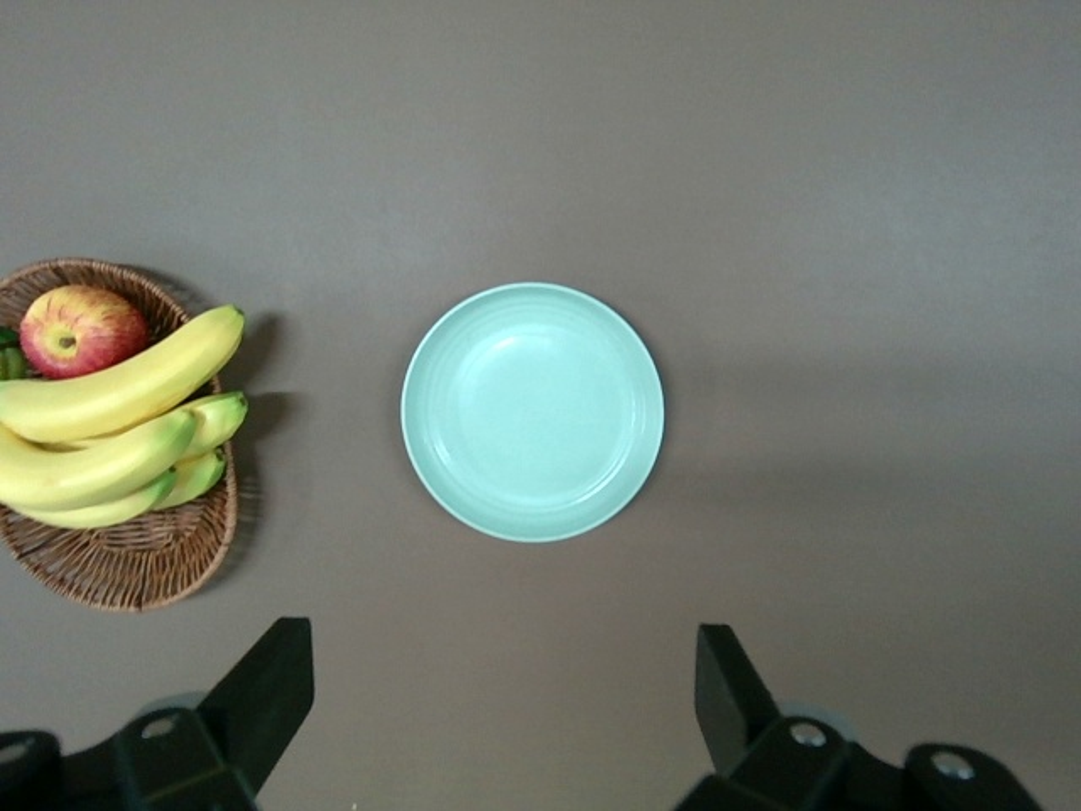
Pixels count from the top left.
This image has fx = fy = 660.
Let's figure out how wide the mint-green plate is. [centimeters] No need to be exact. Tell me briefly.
Close to 20 cm.
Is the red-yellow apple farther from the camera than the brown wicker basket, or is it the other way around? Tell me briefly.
That would be the brown wicker basket.
